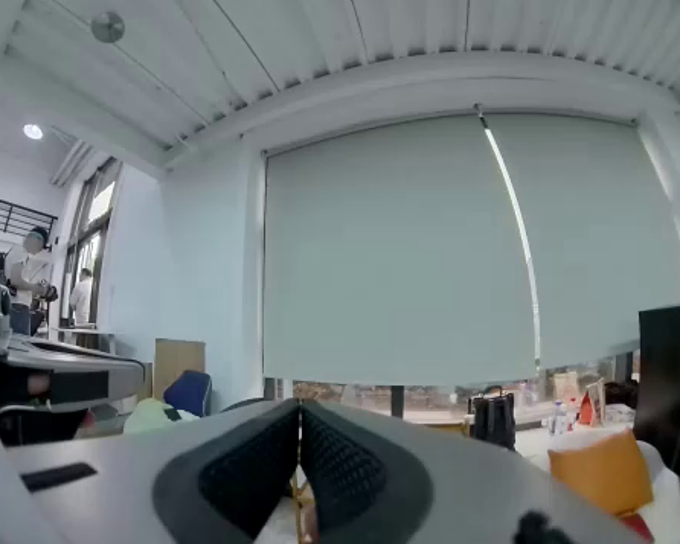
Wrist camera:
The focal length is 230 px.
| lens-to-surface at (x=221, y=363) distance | 1.36 m. |
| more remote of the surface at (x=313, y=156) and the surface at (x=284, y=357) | The surface at (x=313, y=156). |
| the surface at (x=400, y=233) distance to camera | 1.46 m. |
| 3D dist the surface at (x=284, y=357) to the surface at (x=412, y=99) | 2.09 m. |
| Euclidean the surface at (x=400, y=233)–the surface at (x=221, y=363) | 1.47 m. |
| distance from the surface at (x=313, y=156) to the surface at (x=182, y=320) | 1.69 m. |
